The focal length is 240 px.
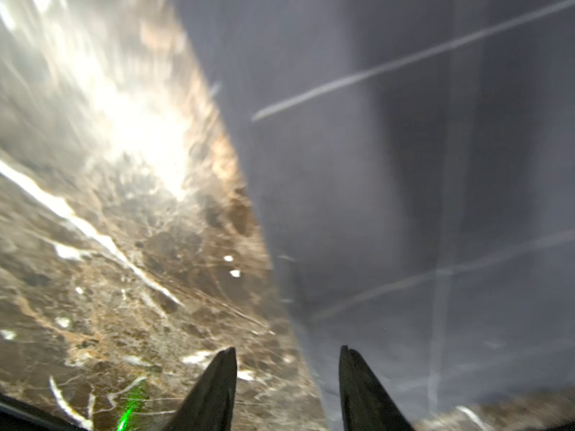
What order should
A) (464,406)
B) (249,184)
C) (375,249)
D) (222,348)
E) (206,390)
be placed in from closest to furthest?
(206,390) < (249,184) < (375,249) < (222,348) < (464,406)

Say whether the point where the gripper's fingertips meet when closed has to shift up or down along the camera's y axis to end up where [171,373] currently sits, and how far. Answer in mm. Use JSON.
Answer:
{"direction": "down", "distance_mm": 35}

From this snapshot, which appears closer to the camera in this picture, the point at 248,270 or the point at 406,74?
the point at 406,74

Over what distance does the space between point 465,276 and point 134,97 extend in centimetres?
16.0

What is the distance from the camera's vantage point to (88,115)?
0.075 m

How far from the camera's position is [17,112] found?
7.3cm

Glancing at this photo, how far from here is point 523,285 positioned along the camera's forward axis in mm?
132

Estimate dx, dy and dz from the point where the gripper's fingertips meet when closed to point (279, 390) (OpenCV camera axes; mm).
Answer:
(-5, 57, 65)

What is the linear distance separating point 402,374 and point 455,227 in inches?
4.34

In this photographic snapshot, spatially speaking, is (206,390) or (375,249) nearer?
(206,390)

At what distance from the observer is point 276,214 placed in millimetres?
97

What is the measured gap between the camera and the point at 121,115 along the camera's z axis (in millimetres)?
75

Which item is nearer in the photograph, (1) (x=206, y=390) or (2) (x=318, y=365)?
(1) (x=206, y=390)

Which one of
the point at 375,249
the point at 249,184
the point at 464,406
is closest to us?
the point at 249,184

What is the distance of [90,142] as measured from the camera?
0.079m

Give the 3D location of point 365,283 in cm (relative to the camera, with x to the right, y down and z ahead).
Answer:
(3.8, 3.2, 12.0)

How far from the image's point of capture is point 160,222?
9.4 cm

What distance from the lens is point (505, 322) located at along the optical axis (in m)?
0.147

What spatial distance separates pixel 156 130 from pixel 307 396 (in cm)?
17.6

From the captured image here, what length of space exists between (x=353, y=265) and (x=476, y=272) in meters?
0.067

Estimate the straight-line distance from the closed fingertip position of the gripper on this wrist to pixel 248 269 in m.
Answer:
0.037

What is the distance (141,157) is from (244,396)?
153 mm

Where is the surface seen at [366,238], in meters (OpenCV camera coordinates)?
(0.035, 0.010, 0.107)

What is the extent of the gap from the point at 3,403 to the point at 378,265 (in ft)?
0.736

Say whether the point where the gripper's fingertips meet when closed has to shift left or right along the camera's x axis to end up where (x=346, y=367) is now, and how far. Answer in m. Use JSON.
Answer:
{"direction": "right", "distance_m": 0.021}

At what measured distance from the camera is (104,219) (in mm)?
92

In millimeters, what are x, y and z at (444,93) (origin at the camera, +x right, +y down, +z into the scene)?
(52, -38, 81)
